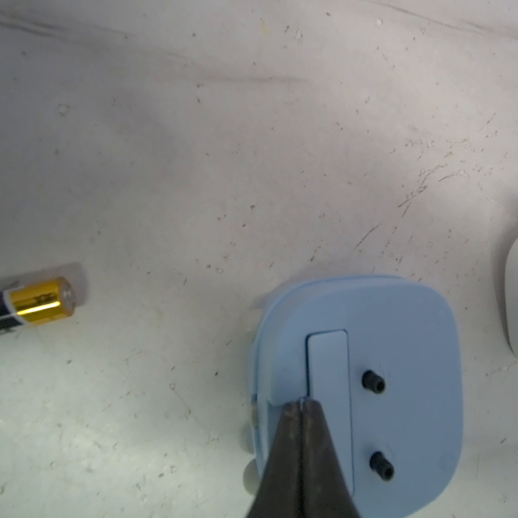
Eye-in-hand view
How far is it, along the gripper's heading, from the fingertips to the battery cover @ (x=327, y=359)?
1.4 centimeters.
